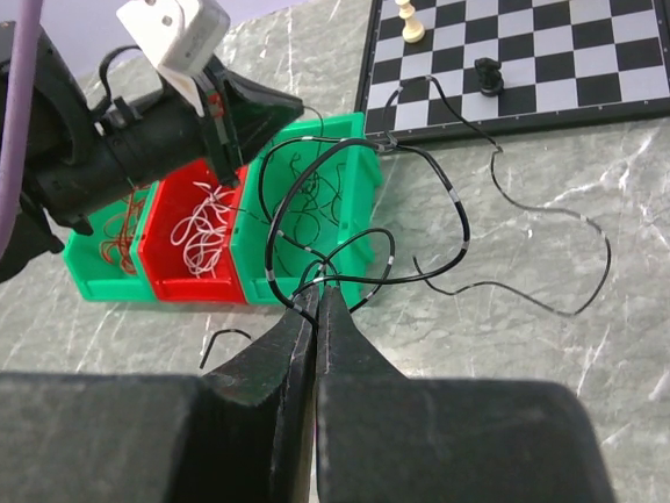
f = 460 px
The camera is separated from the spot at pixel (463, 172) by 46 cm.
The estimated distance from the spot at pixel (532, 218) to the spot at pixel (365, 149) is 17 cm.
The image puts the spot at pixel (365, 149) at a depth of 43 cm.
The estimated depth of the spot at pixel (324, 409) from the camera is 3 cm.
